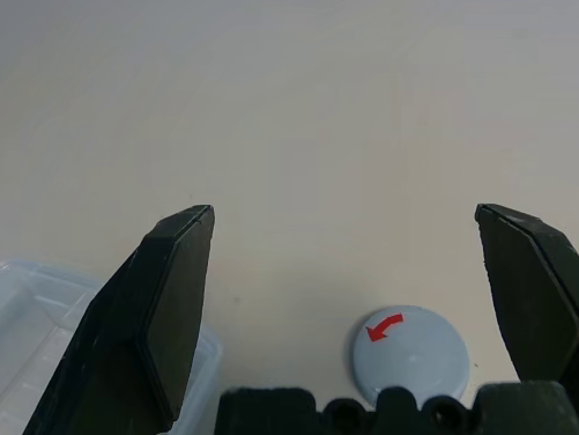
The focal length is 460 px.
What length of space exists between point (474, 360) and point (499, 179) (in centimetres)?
12.7

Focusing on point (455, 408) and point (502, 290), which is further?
point (502, 290)

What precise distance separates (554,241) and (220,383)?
0.171m

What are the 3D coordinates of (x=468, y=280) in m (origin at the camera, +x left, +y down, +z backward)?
(-0.096, 0.034, -0.240)

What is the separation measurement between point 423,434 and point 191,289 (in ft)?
0.225

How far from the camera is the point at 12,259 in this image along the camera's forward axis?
0.293 meters

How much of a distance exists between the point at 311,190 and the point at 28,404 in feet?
0.627

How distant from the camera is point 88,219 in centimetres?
31.0

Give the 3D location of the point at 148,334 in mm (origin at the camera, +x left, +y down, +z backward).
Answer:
(26, 22, -86)

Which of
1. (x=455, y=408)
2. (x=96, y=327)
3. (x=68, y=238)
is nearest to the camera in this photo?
(x=455, y=408)

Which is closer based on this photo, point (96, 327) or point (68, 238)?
point (96, 327)

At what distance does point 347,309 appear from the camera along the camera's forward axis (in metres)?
0.239

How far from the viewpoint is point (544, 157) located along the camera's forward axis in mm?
293

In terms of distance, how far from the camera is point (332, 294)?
24.6 cm

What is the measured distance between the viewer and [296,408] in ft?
0.206

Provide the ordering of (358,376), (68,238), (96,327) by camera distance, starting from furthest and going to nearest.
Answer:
(68,238), (358,376), (96,327)

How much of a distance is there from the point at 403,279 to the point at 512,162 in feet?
0.396

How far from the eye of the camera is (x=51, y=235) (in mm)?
304

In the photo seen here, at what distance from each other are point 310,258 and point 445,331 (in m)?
0.084

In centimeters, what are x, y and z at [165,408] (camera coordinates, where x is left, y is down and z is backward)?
(2.5, 3.8, -9.4)

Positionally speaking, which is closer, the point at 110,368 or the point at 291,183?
the point at 110,368

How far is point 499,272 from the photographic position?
110 mm

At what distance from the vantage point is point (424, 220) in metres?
0.272
